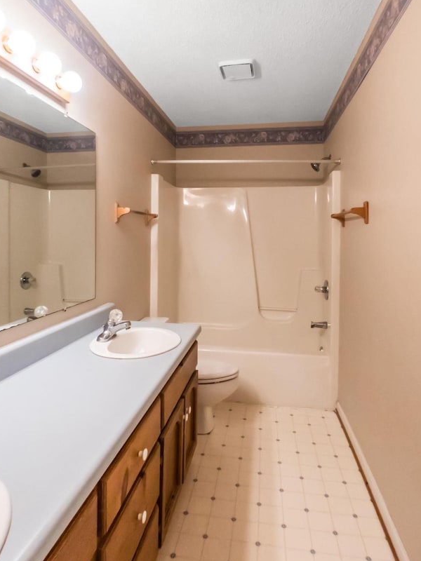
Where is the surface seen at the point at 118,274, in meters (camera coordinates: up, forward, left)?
(0.03, 1.95, 0.55)

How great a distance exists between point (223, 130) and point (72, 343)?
2371 mm

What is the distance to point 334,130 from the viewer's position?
2.46m

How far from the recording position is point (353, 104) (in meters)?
1.95

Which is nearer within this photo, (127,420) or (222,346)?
(127,420)

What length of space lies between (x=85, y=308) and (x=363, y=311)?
144 centimetres

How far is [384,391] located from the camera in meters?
1.45

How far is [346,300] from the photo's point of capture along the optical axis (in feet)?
6.88

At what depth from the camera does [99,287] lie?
1733 mm

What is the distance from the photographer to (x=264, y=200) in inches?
113

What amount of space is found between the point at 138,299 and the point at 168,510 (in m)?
1.31

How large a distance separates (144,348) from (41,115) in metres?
1.06

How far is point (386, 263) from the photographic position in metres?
1.41

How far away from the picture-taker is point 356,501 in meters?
1.54

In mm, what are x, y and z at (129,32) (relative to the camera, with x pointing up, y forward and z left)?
(1224, 1639, 400)

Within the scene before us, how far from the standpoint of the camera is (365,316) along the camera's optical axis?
5.65ft

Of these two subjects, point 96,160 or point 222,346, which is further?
point 222,346

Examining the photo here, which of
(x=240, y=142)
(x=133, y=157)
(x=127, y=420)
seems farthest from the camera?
(x=240, y=142)

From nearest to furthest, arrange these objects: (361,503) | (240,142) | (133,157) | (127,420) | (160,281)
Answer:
1. (127,420)
2. (361,503)
3. (133,157)
4. (160,281)
5. (240,142)

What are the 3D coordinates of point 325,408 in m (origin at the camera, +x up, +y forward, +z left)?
(-0.93, 2.36, -0.84)

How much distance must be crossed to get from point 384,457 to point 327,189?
72.5 inches

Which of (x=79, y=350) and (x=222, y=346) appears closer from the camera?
(x=79, y=350)

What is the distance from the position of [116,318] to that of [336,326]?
1.56 metres
